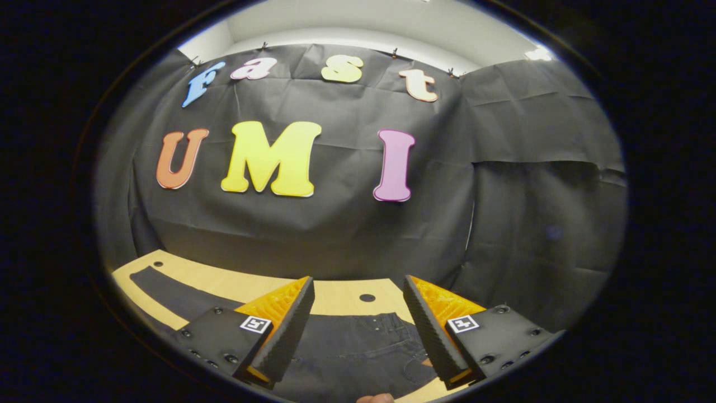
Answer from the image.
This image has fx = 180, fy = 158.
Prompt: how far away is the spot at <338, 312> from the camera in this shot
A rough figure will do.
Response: 437 millimetres

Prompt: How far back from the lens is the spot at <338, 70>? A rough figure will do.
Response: 603 millimetres

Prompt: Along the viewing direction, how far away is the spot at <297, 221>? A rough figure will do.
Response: 589 millimetres

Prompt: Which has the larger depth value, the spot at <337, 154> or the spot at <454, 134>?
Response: The spot at <454, 134>

